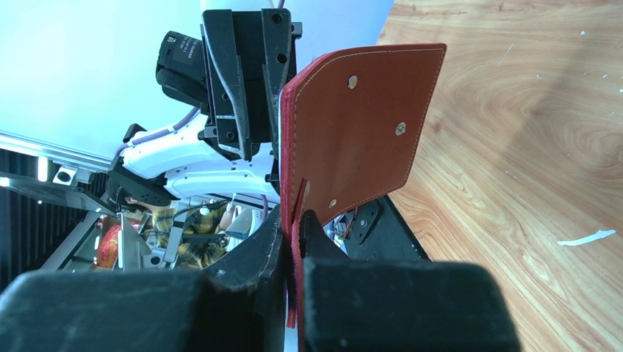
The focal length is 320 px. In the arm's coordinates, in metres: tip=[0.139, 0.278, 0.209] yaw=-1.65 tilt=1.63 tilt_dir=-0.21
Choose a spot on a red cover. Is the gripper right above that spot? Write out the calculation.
Red cover: at (351, 124)
Going straight down, the gripper lands at: (579, 292)
Offset right in the image: about 0.039 m, after correcting for the viewing angle (in raw pixels, the point is left of the landing spot)
Offset up in the image: about 0.028 m
Image right, in the arm's axes = (cos(yaw), sin(yaw)) = (cos(-1.65), sin(-1.65)) = (-0.079, -0.997)
Image up, in the arm's axes = (-sin(yaw), cos(yaw)) = (0.997, -0.079)
Move = offset right * image right + offset up * image up = 0.039 * (-0.079, -0.997) + 0.028 * (0.997, -0.079) = (0.025, -0.041) m
Target = tip + move = (0.139, 0.278) + (0.025, -0.041) = (0.164, 0.237) m
Length of the move = sqrt(0.025^2 + (-0.041)^2) = 0.048 m
Lined up (within 0.02 m)? 0.048 >= 0.02, so no
